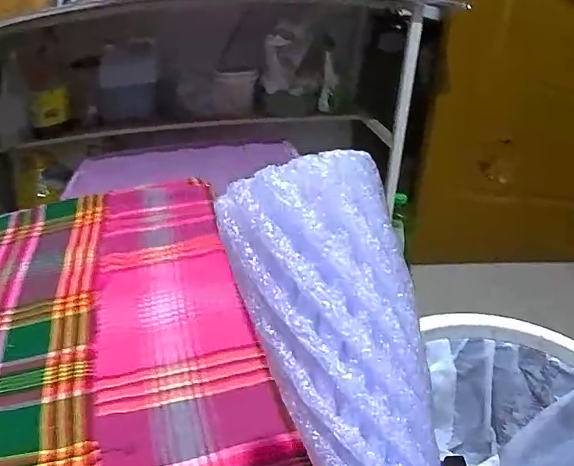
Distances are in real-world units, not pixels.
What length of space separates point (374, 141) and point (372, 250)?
120.2 centimetres

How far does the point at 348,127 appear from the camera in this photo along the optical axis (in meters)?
1.415

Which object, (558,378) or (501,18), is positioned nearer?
(558,378)

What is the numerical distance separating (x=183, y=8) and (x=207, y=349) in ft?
3.853

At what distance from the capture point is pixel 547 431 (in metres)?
0.315

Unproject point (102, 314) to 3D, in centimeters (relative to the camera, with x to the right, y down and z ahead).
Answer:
(-12.2, 4.6, 29.6)

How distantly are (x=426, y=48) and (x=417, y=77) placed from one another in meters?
0.083

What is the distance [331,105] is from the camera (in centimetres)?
123.9

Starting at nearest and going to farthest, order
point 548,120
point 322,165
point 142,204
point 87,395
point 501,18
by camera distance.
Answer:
point 322,165, point 87,395, point 142,204, point 501,18, point 548,120

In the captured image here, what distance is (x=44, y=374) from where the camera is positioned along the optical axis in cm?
24.8

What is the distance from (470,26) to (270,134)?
23.17 inches

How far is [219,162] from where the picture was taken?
43.23 inches

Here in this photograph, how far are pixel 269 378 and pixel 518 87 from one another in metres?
1.124

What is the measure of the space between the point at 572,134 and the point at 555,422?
1.128 metres

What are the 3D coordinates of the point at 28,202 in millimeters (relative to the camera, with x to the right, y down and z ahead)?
(-747, -127, 1244)

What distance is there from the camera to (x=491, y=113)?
1.119 m

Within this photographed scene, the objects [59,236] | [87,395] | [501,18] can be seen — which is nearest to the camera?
[87,395]

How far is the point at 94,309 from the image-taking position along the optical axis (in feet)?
0.987

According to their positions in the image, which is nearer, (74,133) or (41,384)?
(41,384)

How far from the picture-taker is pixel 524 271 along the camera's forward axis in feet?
4.317

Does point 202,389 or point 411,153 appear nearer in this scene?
point 202,389

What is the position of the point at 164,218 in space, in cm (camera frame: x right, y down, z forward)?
(-10.8, -1.6, 41.5)

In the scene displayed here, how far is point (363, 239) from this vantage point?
91 mm
